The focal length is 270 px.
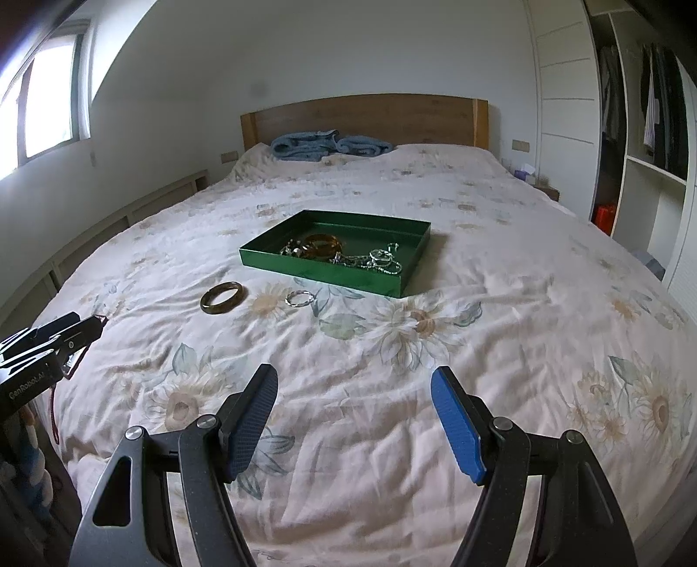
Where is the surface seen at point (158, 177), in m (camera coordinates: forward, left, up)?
(1.402, 1.402, 0.856)

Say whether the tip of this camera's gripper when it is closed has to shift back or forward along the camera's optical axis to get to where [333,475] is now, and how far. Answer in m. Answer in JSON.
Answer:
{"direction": "forward", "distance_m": 0.051}

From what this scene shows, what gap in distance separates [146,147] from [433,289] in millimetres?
2007

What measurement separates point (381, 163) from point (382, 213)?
2.915 ft

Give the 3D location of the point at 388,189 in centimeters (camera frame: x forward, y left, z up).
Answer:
(86.0, -11.6, 36.9)

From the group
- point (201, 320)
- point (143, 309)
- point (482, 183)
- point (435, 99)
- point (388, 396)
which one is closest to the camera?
point (388, 396)

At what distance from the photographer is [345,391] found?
0.243 metres

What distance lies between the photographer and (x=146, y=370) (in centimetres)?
27.2

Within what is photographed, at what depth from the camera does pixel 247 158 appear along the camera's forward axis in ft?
4.960

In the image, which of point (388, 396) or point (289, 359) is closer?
point (388, 396)

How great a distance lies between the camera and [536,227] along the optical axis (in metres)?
0.552

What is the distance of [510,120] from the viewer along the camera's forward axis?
1481 mm

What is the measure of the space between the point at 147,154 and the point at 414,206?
181.4cm

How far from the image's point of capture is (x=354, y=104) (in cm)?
154.5

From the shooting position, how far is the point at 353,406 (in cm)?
22.9

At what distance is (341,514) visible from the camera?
0.153m

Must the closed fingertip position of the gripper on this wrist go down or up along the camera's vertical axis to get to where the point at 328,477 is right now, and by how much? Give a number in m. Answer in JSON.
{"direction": "down", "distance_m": 0.106}

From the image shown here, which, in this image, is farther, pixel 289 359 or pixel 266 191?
pixel 266 191

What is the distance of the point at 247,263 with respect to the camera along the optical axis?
0.461m

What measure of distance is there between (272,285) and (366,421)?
26.4 cm

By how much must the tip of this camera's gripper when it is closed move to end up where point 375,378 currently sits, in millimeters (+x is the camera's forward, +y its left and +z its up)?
(124, -19, -42)

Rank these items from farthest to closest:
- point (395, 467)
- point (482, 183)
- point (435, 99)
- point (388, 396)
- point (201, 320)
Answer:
point (435, 99), point (482, 183), point (201, 320), point (388, 396), point (395, 467)

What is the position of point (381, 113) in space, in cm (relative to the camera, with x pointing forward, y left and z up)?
(156.3, -18.6, 128.9)

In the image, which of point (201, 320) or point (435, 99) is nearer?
point (201, 320)

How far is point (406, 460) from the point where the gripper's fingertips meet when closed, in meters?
0.118

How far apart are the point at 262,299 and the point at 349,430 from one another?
233 millimetres

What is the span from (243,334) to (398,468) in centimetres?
23.9
